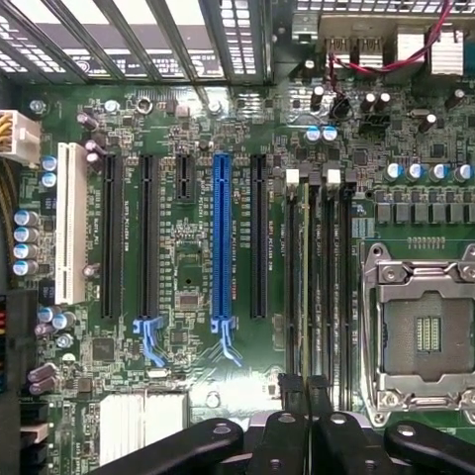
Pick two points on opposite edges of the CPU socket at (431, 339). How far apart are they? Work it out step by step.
Physical size: about 8.3 cm
Opposite edges: (430, 260), (433, 409)
Apparent size = sqrt((433 - 430)^2 + (409 - 260)^2) = 149 px
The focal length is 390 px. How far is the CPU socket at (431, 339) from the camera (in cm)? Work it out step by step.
Distance = focal length * physical size / apparent size = 390 * 8.3 / 149 = 21.7 cm
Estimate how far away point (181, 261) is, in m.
0.220
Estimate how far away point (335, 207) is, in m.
0.221
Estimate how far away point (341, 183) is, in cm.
21.6
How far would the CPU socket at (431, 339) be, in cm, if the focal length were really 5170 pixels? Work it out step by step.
Distance = focal length * physical size / apparent size = 5170 * 8.3 / 149 = 288.0 cm
